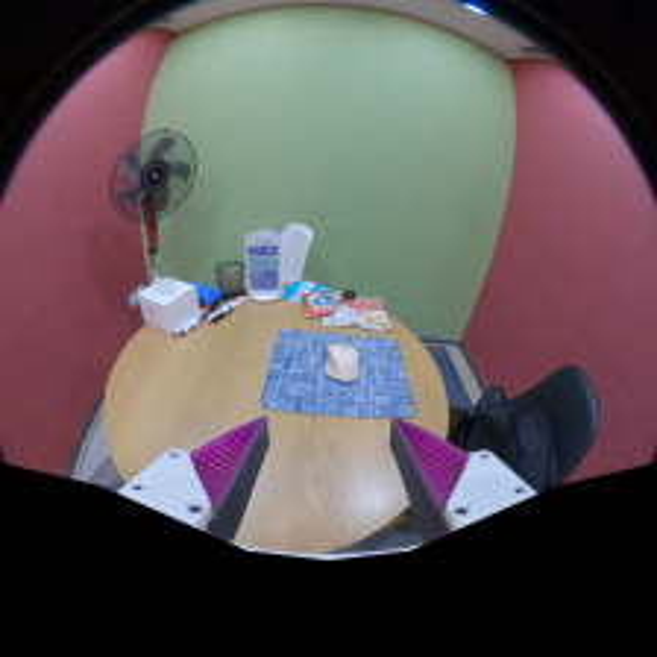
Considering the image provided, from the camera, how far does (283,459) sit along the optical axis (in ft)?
1.216

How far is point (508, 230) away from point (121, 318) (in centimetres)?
258.5

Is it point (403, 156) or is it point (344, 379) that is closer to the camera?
point (344, 379)

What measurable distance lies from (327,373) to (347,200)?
1.130 m

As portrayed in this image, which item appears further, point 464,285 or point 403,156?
point 464,285

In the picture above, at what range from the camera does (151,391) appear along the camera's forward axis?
0.426 meters

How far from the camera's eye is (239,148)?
1.098 meters

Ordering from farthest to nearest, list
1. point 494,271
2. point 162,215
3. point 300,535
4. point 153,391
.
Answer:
point 494,271, point 162,215, point 153,391, point 300,535

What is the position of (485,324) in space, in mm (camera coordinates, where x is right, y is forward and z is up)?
(1091, 1556, 25)

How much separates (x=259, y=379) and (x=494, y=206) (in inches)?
66.54

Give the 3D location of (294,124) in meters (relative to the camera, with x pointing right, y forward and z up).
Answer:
(-0.183, 1.039, 1.085)

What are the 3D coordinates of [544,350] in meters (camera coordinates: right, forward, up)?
(1.130, 0.979, -0.120)

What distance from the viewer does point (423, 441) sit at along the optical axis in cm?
11.7

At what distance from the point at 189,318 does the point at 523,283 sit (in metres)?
1.629

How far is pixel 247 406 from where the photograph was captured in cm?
44.8

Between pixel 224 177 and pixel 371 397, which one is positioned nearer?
pixel 371 397

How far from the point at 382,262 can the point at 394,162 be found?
2.051 feet

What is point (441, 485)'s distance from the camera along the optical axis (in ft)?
0.261

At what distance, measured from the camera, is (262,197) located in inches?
50.92

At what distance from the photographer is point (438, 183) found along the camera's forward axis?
1.226 m

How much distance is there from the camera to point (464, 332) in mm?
1816

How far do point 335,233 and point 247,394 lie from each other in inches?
46.99

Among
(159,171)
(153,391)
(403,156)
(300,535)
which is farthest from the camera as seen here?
(403,156)
